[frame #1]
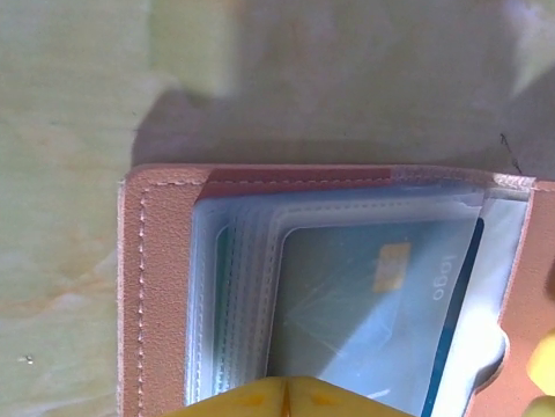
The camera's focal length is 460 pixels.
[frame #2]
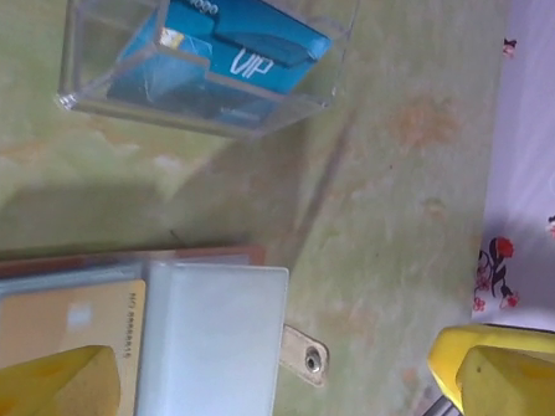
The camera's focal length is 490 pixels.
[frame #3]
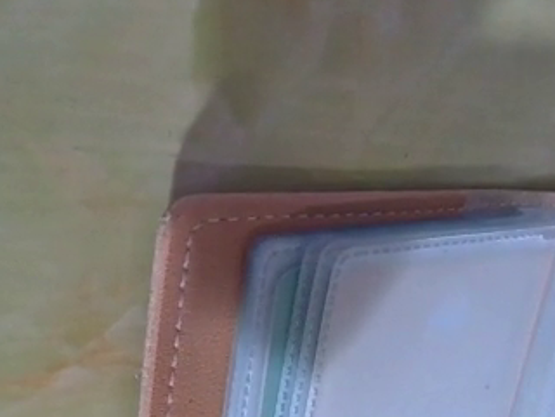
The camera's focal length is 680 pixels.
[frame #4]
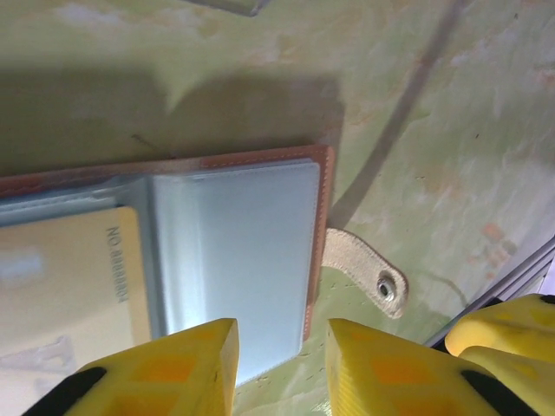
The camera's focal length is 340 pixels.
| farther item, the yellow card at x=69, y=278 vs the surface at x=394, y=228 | the surface at x=394, y=228 |
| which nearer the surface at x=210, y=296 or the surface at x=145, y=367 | the surface at x=145, y=367 |
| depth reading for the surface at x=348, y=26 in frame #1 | 4 inches |
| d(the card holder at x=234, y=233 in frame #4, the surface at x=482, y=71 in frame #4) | 7 inches |
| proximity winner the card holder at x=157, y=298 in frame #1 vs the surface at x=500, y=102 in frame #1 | the card holder at x=157, y=298 in frame #1 |
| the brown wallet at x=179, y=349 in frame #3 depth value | 4 inches |
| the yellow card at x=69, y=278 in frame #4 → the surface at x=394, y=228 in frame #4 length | 7 inches |
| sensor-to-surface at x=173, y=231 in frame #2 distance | 9 inches |
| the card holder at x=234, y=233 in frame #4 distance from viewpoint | 5 inches |
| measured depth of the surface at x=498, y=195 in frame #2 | 28 inches |
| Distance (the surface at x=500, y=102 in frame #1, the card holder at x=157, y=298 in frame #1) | 4 inches |
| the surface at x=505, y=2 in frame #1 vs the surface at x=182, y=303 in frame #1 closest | the surface at x=182, y=303 in frame #1 |
